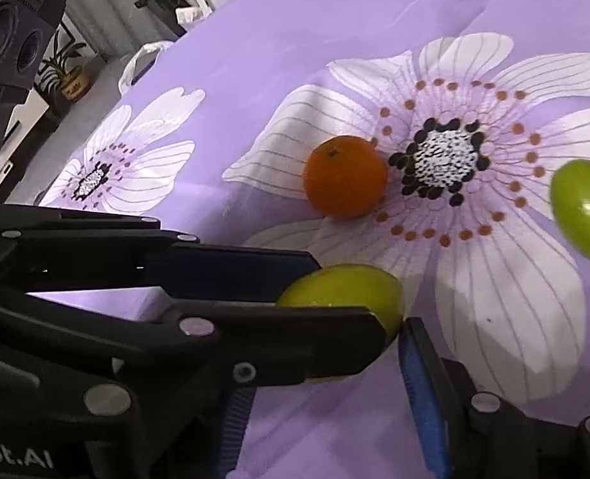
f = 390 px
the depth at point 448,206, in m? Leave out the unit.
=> 0.181
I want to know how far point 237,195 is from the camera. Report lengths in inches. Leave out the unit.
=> 7.9
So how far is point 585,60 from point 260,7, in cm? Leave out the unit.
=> 37.7
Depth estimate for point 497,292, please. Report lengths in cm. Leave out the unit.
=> 14.9
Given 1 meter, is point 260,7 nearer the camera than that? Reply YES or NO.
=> YES
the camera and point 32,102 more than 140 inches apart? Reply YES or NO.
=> NO
